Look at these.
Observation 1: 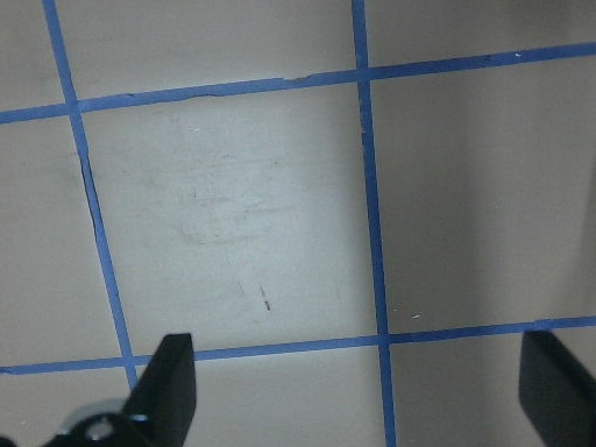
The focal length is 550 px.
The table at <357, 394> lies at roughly 52 centimeters from the camera.
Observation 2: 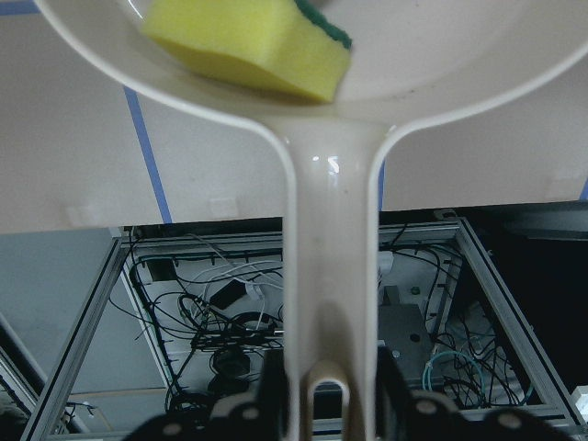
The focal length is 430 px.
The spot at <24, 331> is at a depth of 167 centimeters.
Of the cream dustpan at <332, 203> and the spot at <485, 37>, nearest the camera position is the cream dustpan at <332, 203>.
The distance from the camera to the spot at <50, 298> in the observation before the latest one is 50 centimeters.
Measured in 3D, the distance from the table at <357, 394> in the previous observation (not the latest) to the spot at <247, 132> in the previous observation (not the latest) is 27 centimeters.
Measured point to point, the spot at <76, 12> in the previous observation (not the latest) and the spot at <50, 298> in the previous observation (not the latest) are 25 centimeters apart.
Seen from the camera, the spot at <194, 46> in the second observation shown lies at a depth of 16 centimeters.
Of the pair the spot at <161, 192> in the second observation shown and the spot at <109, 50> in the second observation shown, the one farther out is the spot at <161, 192> in the second observation shown.
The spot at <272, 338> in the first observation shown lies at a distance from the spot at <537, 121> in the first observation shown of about 30 centimeters.
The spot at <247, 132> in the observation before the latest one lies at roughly 45 centimeters from the camera.
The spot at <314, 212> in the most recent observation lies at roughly 14 centimeters from the camera.
